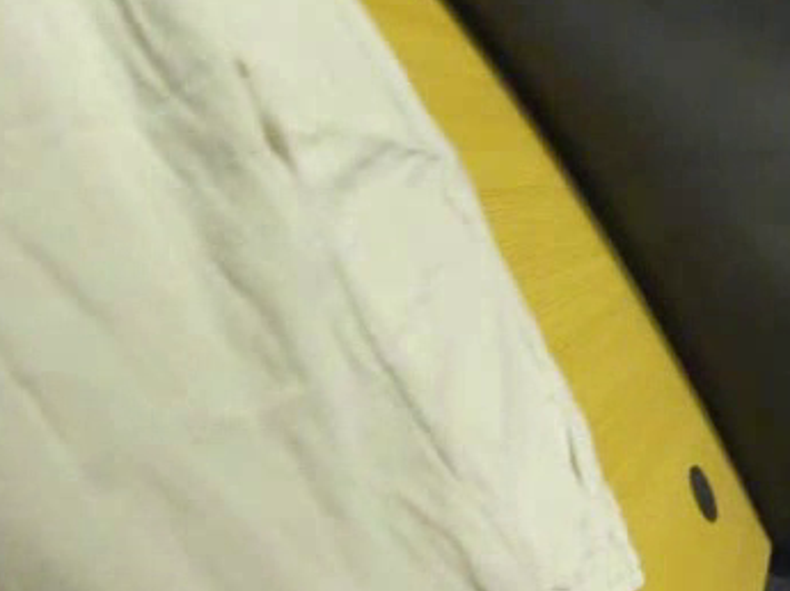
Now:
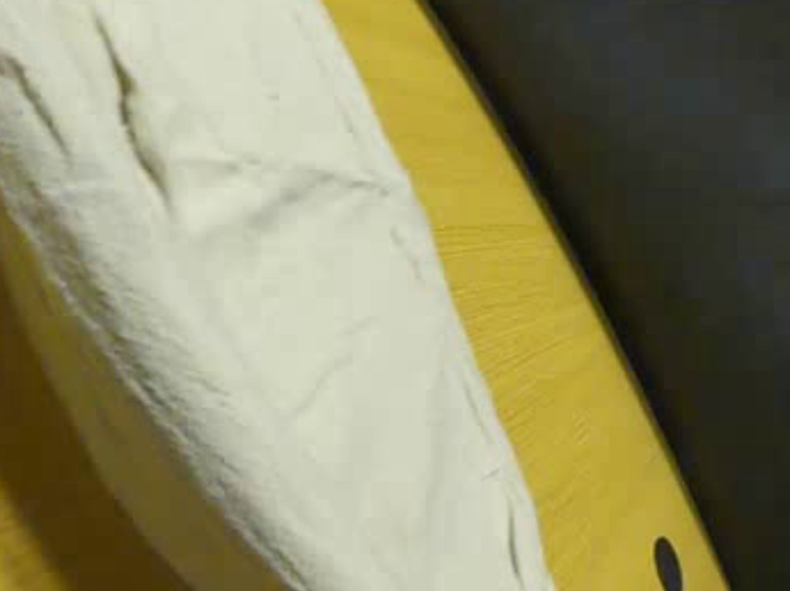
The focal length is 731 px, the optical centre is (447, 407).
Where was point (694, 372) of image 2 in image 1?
[712, 315]
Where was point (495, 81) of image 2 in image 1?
[508, 57]
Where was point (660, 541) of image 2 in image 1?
[694, 469]
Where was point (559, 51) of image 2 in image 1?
[567, 27]
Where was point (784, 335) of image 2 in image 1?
out of view
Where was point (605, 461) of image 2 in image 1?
[641, 396]
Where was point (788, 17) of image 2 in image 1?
out of view
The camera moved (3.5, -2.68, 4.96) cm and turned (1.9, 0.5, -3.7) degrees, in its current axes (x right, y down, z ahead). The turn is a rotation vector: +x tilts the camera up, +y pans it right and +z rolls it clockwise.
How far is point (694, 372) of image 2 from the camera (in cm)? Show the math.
In image 1: (712, 315)
Lens distortion: too large to triangulate
Depth ≈ 62.7 cm
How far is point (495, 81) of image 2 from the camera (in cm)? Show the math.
In image 1: (508, 57)
Lens distortion: too large to triangulate
Depth ≈ 62.5 cm
